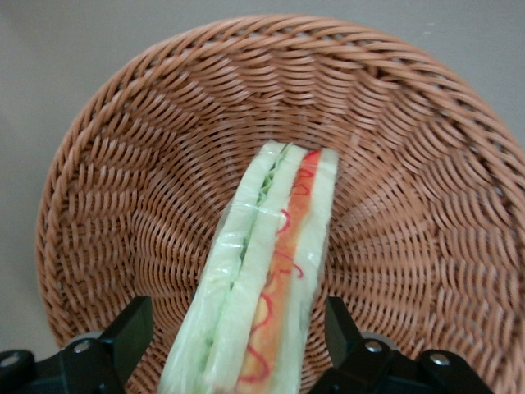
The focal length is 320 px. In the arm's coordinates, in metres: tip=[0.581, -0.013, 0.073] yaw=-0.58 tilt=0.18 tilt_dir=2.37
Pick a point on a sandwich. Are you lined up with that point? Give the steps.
Sandwich: at (271, 272)
Going straight down, the gripper lands at: (241, 303)
Gap right in the picture ≈ 0.018 m
Gap up in the picture ≈ 0.025 m
Picture right, in the arm's axes = (cos(yaw), sin(yaw)) = (cos(-0.58), sin(-0.58)) = (0.836, -0.548)
Picture up, in the arm's axes = (-sin(yaw), cos(yaw)) = (0.548, 0.836)
Move = gap right · picture right + gap up · picture up = 0.018 · (0.836, -0.548) + 0.025 · (0.548, 0.836) = (0.029, 0.011) m
Goal = tip + move = (0.581, -0.013) + (0.029, 0.011) = (0.610, -0.002) m
Length of the move = √(0.029² + 0.011²) = 0.031 m
Lined up (within 0.02 m)? 0.031 ≥ 0.02, so no
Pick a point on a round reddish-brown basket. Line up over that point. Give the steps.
Round reddish-brown basket: at (140, 206)
Going straight down, the gripper lands at: (241, 303)
Gap right in the picture ≈ -0.091 m
Gap up in the picture ≈ 0.040 m
Picture right, in the arm's axes = (cos(yaw), sin(yaw)) = (cos(-0.58), sin(-0.58)) = (0.836, -0.548)
Picture up, in the arm's axes = (-sin(yaw), cos(yaw)) = (0.548, 0.836)
Move = gap right · picture right + gap up · picture up = -0.091 · (0.836, -0.548) + 0.040 · (0.548, 0.836) = (-0.054, 0.083) m
Goal = tip + move = (0.581, -0.013) + (-0.054, 0.083) = (0.527, 0.070) m
Length of the move = √((-0.054)² + 0.083²) = 0.099 m
Lined up to begin with (within 0.02 m)? 0.099 ≥ 0.02, so no
